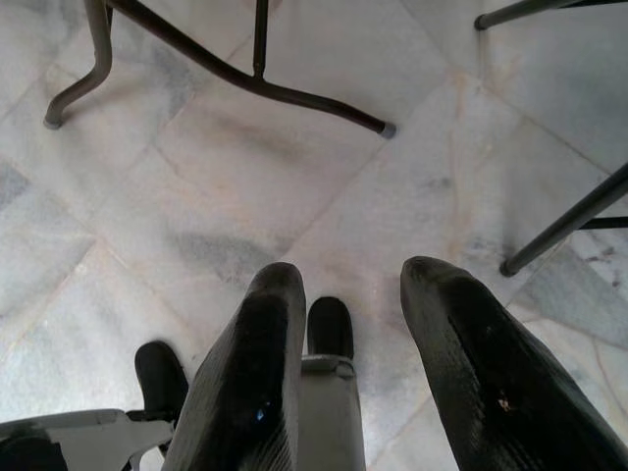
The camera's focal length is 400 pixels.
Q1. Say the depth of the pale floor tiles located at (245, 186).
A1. 68.3 centimeters.

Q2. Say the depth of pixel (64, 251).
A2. 70.6 centimeters.

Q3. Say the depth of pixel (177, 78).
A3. 72.6 centimeters.

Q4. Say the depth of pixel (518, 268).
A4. 59.6 centimeters.

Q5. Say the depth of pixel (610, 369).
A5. 59.9 centimeters.

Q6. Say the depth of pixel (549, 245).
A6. 51.3 centimeters.

